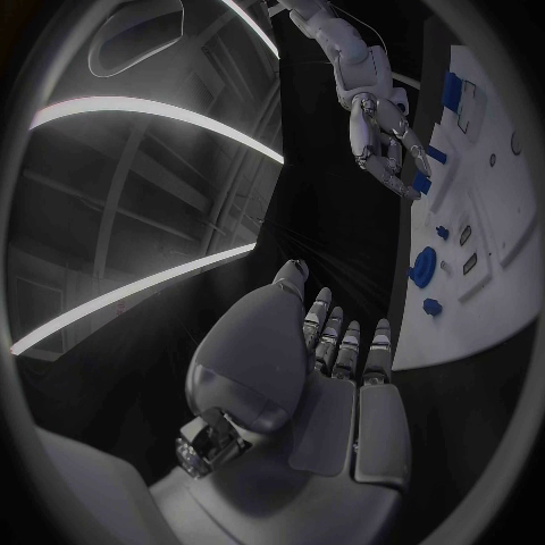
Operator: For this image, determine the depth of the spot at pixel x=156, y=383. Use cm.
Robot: 40.8
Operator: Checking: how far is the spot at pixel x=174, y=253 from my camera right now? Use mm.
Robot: 2151
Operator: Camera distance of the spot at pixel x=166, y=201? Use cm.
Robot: 173.0
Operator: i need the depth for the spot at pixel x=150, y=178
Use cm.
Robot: 128.6
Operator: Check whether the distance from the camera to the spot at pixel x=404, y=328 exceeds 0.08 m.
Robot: Yes
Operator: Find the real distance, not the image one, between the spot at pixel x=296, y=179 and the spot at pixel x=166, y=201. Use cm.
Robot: 175.7
